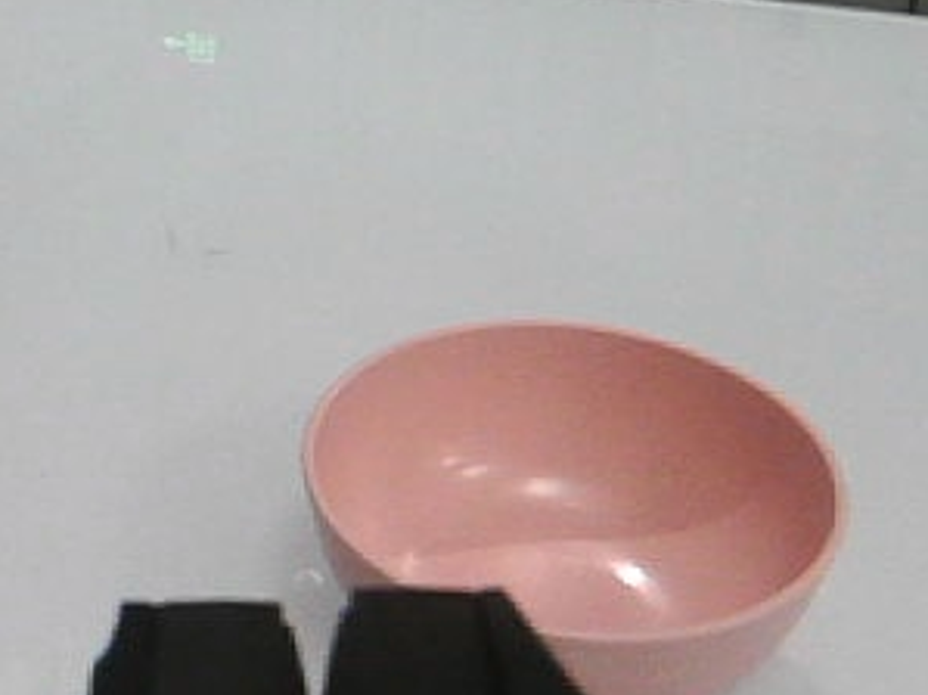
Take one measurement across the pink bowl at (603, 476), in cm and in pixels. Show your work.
Physical size ≈ 13.4 cm
Edge pixels: (345, 375), (799, 613)
Apparent size = sqrt((799 - 345)^2 + (613 - 375)^2) = 513 px
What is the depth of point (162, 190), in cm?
65.2
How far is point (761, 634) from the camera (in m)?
0.348
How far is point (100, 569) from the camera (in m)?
0.438
